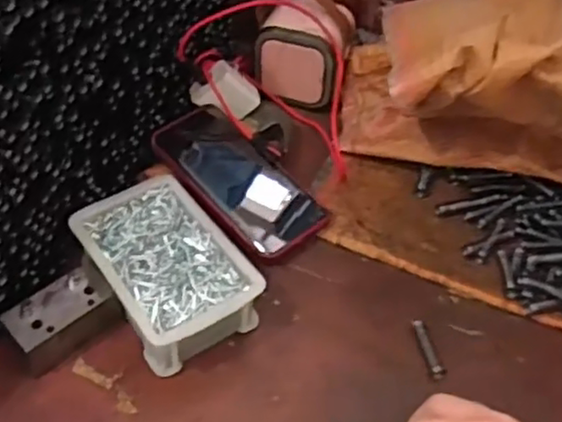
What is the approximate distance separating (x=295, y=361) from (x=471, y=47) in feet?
0.839

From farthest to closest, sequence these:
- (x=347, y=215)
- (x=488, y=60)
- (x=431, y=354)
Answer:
(x=347, y=215) > (x=431, y=354) > (x=488, y=60)

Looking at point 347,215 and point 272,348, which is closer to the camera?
point 272,348

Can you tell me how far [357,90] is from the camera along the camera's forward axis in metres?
0.695

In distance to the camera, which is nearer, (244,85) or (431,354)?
(431,354)

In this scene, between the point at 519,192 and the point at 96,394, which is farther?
the point at 519,192

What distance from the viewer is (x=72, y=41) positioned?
0.501m

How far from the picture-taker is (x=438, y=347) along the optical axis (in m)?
0.518

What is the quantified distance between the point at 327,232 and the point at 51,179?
0.237 metres

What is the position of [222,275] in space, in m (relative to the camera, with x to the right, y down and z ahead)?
(-0.044, 0.048, 0.499)

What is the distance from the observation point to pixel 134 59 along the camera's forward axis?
57.4 cm

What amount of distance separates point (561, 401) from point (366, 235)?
19.4 cm

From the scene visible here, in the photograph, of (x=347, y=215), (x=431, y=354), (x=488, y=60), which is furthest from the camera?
(x=347, y=215)

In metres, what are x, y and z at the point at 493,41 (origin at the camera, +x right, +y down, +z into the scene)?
(0.142, -0.113, 0.463)

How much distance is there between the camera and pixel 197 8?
640 mm

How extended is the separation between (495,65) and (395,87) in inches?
2.61

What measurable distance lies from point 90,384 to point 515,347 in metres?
0.321

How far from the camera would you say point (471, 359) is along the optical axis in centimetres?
51.2

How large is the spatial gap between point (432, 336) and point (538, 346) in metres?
0.081

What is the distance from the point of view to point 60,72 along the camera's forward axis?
0.497 metres

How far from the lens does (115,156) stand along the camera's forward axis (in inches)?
23.10

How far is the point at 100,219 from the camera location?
0.531 m

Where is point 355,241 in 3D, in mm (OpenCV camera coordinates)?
(64, 26, 587)
